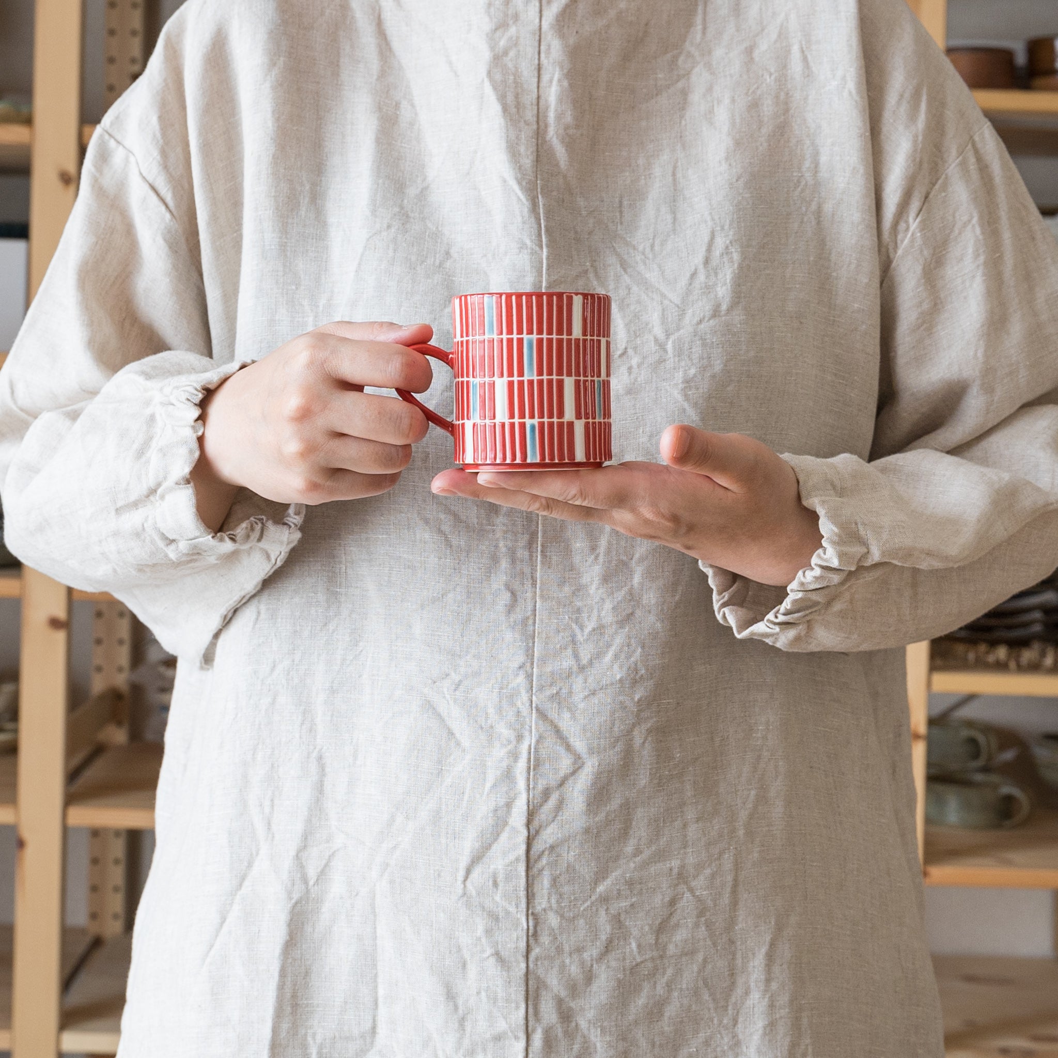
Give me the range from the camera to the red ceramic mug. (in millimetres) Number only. 871
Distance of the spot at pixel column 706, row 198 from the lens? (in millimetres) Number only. 991
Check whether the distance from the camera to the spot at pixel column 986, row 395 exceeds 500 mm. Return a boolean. True
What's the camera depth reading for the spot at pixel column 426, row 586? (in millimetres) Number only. 963
